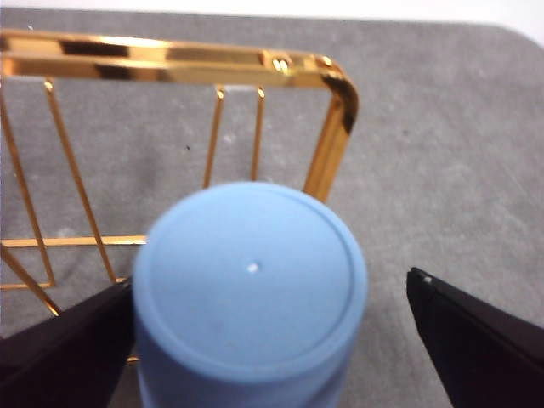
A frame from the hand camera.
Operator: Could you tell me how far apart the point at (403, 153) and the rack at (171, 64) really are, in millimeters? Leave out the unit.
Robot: 330
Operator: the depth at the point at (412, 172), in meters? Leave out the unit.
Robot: 0.381
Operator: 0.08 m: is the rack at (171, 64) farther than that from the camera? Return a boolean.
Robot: true
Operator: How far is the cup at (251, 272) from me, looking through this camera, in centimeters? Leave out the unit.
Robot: 9.9
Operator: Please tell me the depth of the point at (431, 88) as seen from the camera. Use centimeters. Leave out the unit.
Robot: 49.8
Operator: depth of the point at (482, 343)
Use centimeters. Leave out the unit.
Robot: 9.3
